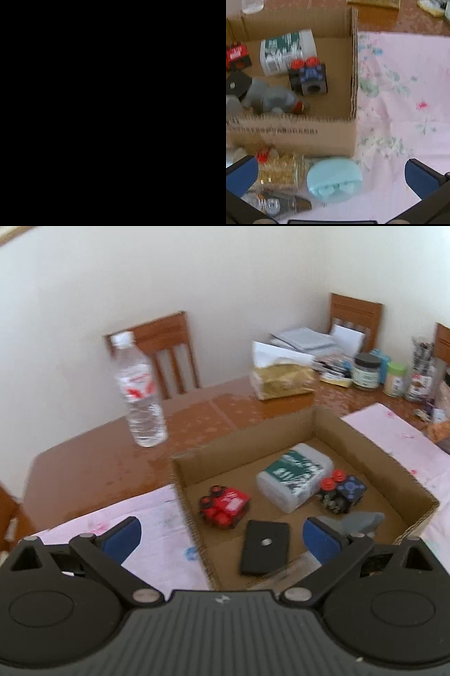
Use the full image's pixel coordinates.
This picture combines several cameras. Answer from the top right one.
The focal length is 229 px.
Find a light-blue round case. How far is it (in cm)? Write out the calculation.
Location: (334, 179)
Edge pixels: (306, 187), (361, 173)
Span in the image = √((361 − 306)² + (187 − 173)²) = 57 px
Physical span ≈ 6.0 cm
Depth = focal length × physical span / span in the image = 229 × 6.0 / 57 = 24.1 cm
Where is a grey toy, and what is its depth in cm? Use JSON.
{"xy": [273, 98], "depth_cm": 24.8}
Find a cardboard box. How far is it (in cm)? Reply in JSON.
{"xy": [266, 132], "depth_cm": 22.4}
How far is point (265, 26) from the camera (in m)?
0.399
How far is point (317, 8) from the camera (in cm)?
37.2
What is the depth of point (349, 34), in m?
0.407
